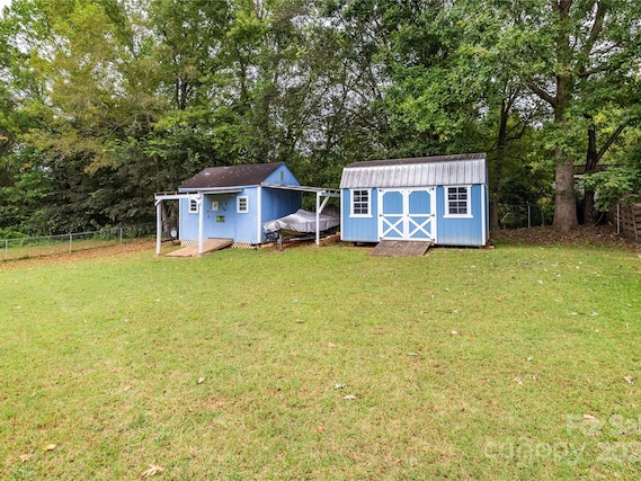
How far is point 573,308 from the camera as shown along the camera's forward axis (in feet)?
17.8

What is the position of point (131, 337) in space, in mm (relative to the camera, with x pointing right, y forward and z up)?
(-2527, 4825, -1294)

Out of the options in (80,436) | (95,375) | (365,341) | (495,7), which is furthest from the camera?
(495,7)

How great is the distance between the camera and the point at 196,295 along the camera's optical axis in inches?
276

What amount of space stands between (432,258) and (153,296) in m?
7.14

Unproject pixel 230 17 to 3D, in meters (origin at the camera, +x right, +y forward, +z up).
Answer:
(-5.24, 21.01, 12.99)

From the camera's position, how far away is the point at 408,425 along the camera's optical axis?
2.83 metres

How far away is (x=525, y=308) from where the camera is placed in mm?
5523

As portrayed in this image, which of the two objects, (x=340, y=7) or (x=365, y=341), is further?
(x=340, y=7)

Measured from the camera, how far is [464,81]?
1175 cm

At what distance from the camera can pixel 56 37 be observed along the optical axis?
19.5m

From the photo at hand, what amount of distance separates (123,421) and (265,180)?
40.2 ft

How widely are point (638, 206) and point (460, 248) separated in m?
6.56

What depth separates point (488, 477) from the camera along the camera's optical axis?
90.1 inches

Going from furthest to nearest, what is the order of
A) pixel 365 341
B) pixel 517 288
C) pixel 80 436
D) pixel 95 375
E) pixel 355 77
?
1. pixel 355 77
2. pixel 517 288
3. pixel 365 341
4. pixel 95 375
5. pixel 80 436

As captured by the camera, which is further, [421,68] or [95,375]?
[421,68]

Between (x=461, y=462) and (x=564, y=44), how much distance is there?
44.8 ft

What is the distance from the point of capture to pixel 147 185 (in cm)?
2135

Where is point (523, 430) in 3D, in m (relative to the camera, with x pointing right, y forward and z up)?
(1.53, 2.71, -1.44)

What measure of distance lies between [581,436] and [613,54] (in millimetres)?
13115

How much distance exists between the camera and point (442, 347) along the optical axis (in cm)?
422

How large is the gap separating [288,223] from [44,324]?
9293 millimetres

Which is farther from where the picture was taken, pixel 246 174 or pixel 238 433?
pixel 246 174
